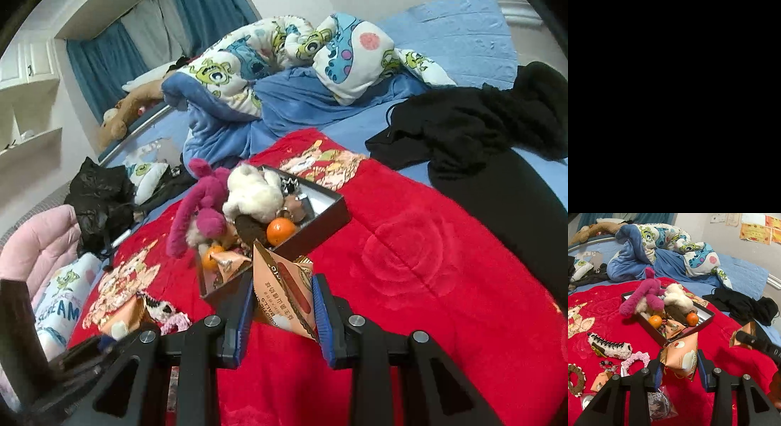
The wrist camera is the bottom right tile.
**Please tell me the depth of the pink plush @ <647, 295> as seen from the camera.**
Roughly 28.6 cm

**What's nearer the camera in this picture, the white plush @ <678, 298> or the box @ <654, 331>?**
The box

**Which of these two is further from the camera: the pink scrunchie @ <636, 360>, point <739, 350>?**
Point <739, 350>

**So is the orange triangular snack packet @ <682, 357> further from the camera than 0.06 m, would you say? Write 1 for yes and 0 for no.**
1

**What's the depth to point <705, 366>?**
Roughly 8.1 cm

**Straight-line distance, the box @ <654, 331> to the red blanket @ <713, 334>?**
Roughly 17.9 cm

